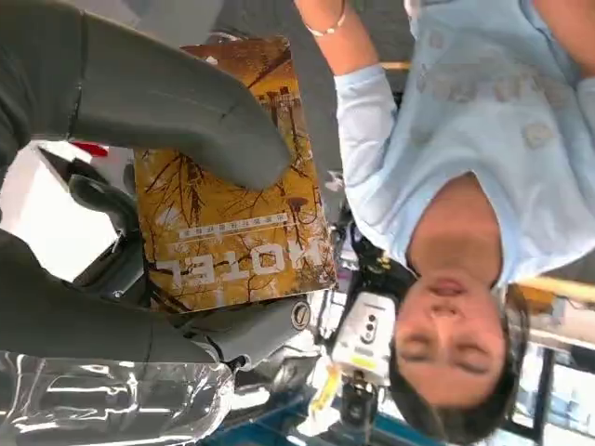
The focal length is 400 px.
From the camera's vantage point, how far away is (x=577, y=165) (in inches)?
24.96

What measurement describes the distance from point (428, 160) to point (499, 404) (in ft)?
1.251

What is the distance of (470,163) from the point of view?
66.4 centimetres

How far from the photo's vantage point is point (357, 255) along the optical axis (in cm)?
196.7

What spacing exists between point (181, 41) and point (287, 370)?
400.4 cm

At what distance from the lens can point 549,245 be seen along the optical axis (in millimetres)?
634

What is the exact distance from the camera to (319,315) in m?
1.971

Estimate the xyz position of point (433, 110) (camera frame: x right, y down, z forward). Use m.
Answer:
(0.235, -0.196, 0.710)

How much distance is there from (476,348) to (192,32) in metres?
1.429

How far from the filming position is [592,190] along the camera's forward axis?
24.43 inches

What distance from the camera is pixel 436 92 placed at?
71.3cm

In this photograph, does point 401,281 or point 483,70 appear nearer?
point 483,70

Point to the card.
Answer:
(231, 199)

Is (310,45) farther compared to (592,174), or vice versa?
(310,45)

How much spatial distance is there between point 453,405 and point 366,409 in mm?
1454

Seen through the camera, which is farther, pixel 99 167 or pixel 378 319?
pixel 378 319

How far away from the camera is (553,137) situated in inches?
25.28

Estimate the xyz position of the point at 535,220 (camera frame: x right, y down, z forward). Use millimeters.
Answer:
(367, -3, 640)
